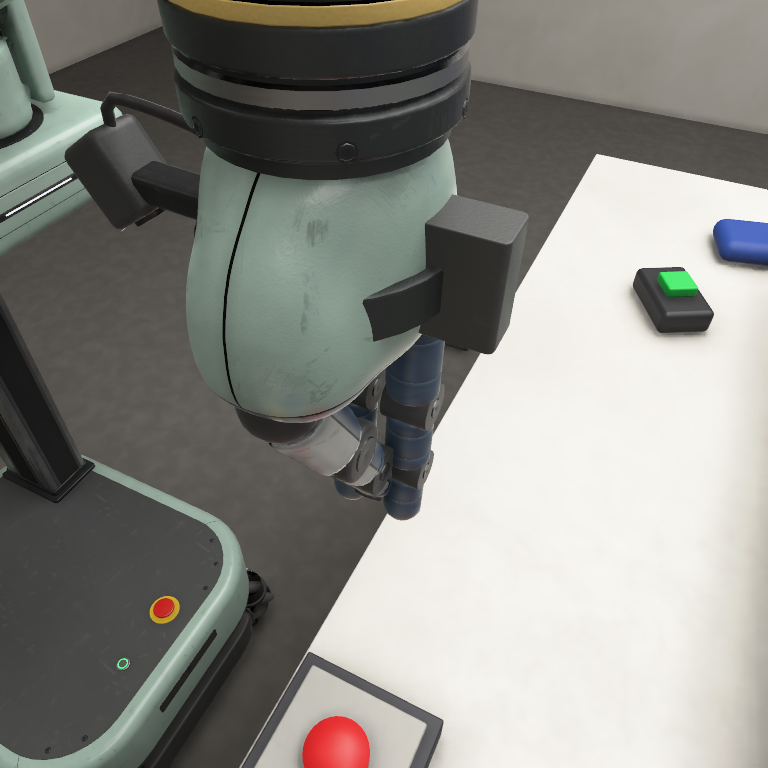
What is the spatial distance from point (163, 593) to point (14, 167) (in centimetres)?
71.9

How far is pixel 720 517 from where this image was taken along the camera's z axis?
66.8cm

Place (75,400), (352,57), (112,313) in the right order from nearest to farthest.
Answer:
(352,57) → (75,400) → (112,313)

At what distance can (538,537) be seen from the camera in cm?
65.0

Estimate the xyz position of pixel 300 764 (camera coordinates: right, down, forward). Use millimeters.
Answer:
(-60, 273, 473)

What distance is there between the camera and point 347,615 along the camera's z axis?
1.938ft

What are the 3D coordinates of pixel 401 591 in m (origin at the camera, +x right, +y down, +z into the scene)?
(0.016, 0.191, 0.608)

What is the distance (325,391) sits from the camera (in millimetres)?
143

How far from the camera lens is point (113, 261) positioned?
2235mm

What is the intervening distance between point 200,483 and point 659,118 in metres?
2.75

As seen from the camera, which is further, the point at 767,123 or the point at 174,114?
the point at 767,123

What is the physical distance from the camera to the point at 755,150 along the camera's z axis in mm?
2878

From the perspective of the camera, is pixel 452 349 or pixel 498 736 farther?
pixel 452 349

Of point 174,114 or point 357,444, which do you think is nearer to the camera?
point 174,114

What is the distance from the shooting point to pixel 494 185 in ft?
8.64

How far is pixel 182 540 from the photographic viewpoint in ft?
3.84

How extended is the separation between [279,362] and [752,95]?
11.442ft

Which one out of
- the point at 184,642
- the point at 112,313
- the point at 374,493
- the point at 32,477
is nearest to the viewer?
the point at 374,493

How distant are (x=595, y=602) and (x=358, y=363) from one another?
21.18 inches

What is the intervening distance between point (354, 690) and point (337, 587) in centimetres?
90.4

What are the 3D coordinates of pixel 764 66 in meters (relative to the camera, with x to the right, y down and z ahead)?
(1.638, -1.367, 2.838)

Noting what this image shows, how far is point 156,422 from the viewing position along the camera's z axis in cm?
171.7

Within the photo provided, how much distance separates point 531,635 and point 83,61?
13.117ft
